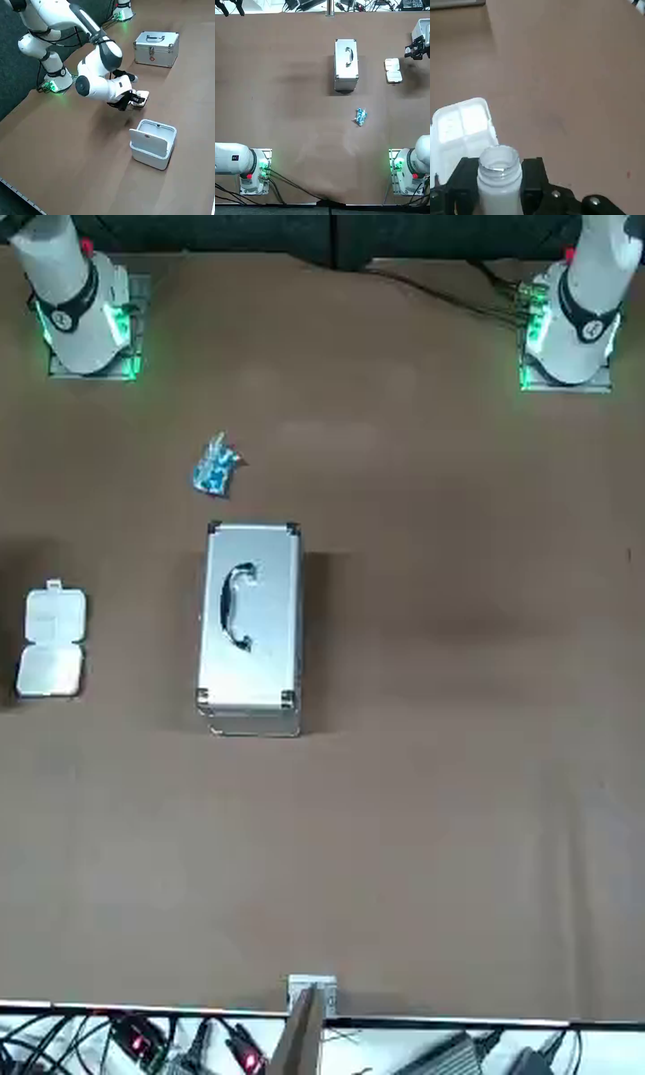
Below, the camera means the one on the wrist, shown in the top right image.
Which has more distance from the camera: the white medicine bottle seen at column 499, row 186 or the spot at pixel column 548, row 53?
The spot at pixel column 548, row 53.
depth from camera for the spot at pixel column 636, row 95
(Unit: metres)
0.357 metres.
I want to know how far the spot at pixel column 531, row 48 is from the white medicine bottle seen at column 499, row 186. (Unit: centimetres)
31.0 centimetres.
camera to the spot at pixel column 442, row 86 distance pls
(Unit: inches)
12.3 inches.
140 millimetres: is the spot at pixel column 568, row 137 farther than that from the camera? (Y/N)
Y.
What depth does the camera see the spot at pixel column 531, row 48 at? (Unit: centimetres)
38.5 centimetres.
